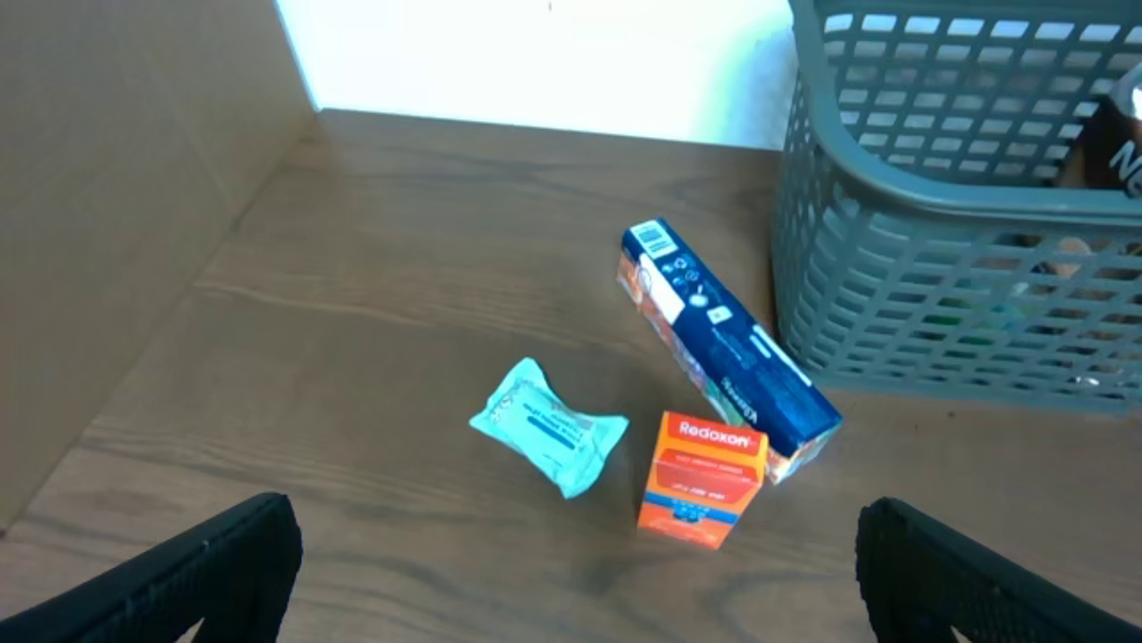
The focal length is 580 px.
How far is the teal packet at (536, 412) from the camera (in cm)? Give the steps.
Actual size ~ 11.9 cm
Endpoints: (500, 384), (603, 464)
Size in pixels = sqrt((603 - 500)**2 + (464 - 384)**2) = 130 px
Distance from the camera = focal length * actual size / size in pixels = 580 * 11.9 / 130 = 53.1 cm
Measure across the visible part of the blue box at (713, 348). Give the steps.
Actual size ~ 7.8 cm
Endpoints: (686, 370), (752, 318)
Size in pixels = sqrt((752 - 686)**2 + (370 - 318)**2) = 84 px
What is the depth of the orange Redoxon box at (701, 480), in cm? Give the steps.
Actual size ~ 6.7 cm
Endpoints: (652, 469), (756, 493)
Size in pixels = sqrt((756 - 652)**2 + (493 - 469)**2) = 107 px
Distance from the camera = focal length * actual size / size in pixels = 580 * 6.7 / 107 = 36.3 cm
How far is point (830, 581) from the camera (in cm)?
45.3
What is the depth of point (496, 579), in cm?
45.9
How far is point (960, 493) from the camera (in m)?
0.491
